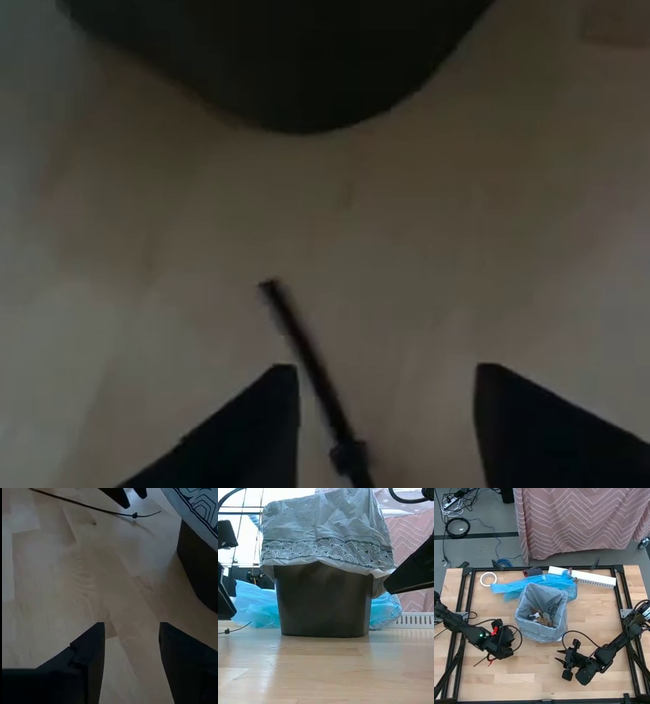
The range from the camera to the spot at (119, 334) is 17 cm.
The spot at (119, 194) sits 19 cm from the camera.
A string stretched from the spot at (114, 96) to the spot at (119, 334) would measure 8 cm.
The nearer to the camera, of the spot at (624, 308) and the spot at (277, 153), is the spot at (624, 308).
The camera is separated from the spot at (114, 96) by 21 cm.
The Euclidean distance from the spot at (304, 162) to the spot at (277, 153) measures 1 cm.
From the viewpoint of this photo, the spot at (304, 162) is 18 cm away.
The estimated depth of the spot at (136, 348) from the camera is 17 cm.
